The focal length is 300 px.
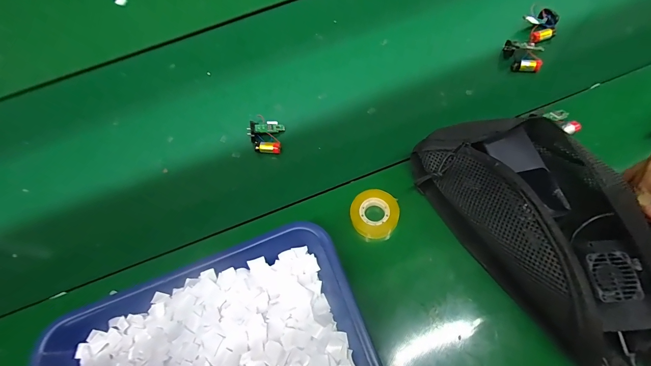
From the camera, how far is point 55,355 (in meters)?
0.32

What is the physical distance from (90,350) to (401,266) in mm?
375

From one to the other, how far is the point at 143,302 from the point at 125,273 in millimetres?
74

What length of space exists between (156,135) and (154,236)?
1.653 feet

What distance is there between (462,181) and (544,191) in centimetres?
9.3

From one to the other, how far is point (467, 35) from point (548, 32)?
17.4 cm

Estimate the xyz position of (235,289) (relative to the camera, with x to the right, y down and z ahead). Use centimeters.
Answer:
(-10.1, 12.0, 34.2)

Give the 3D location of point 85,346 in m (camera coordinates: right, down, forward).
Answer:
(-0.273, 0.186, 0.345)

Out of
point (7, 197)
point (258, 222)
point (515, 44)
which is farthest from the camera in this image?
point (7, 197)

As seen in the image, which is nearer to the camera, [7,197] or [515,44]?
[515,44]

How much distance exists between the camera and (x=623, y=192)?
29.1cm

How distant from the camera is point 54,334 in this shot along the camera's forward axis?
1.095 feet

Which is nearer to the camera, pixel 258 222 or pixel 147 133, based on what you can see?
pixel 258 222

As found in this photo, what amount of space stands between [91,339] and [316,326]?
0.856 ft

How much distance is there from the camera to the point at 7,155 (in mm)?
498

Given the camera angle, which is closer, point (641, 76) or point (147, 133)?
point (641, 76)

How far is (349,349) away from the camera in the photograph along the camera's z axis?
0.31m

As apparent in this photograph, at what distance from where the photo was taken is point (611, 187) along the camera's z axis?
0.947 feet

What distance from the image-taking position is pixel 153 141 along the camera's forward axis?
103.1 cm

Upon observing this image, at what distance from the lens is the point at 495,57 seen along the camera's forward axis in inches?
19.88

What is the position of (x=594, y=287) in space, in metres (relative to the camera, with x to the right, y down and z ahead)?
(0.230, 0.089, 0.259)

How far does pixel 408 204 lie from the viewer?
398 millimetres

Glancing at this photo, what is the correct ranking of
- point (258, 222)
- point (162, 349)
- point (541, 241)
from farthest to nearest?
point (258, 222) > point (162, 349) > point (541, 241)
